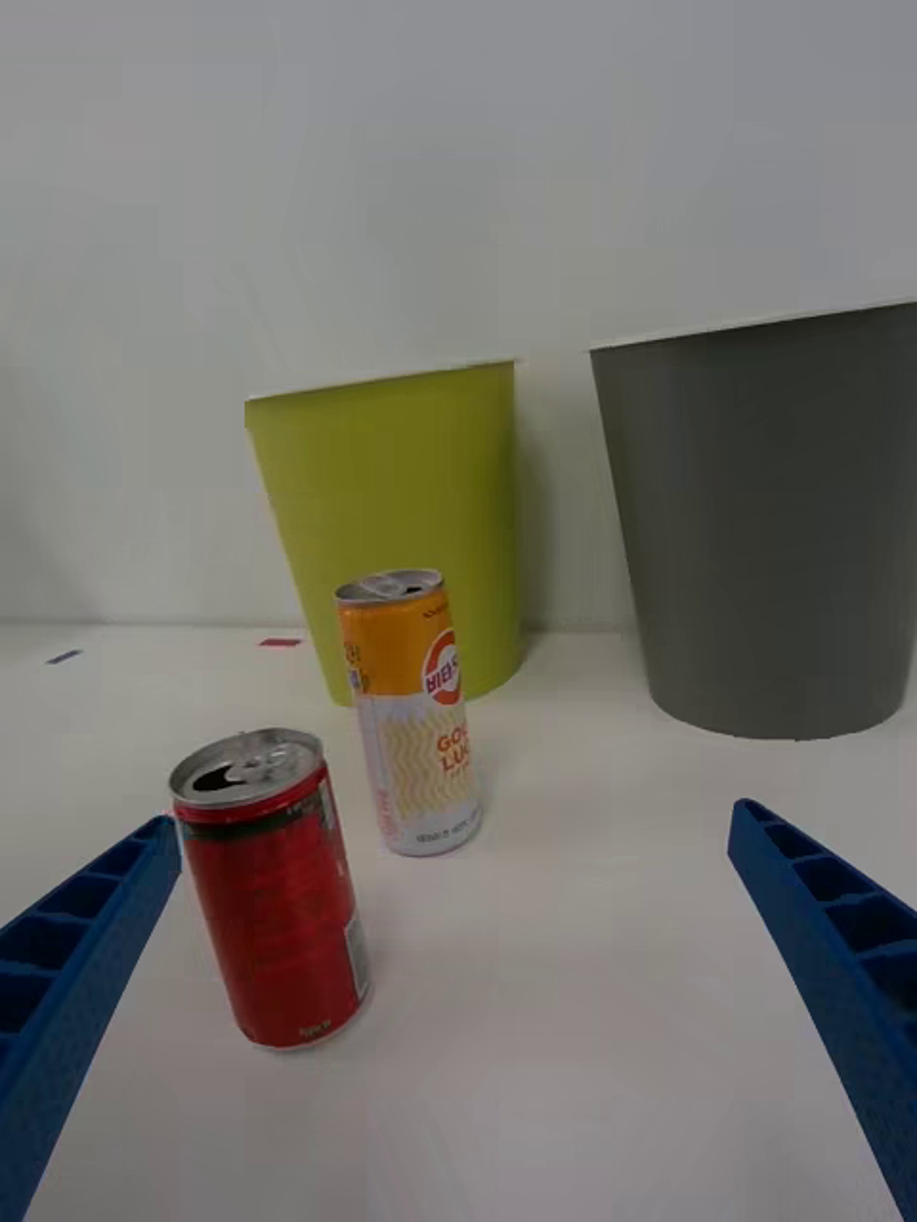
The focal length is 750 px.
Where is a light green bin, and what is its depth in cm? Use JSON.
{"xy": [396, 512], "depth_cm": 48.1}
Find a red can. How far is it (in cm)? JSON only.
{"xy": [274, 888], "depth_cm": 24.3}
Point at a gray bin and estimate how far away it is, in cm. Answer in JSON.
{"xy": [767, 526], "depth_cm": 38.3}
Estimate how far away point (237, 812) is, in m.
0.234
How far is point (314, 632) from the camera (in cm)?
55.7
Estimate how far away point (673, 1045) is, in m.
0.249
